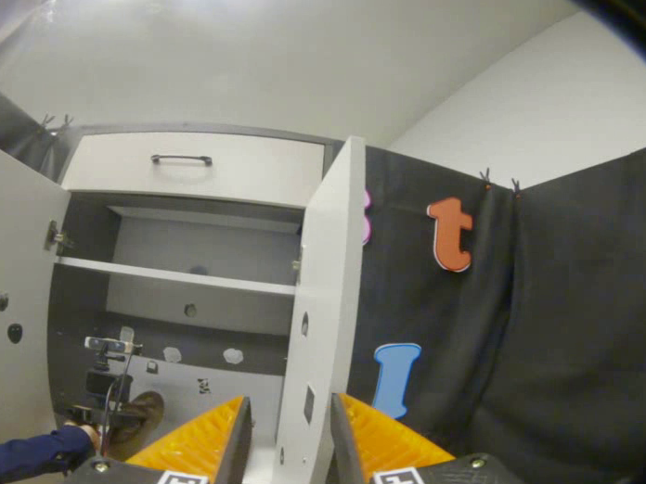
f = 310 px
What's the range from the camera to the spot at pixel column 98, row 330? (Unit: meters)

0.578 m from the camera.

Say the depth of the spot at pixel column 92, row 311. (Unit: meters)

Close to 0.547 m.

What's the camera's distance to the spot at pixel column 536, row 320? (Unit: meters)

It's about 0.828 m away.

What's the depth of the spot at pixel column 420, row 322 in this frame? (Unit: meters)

Estimated at 0.849 m.

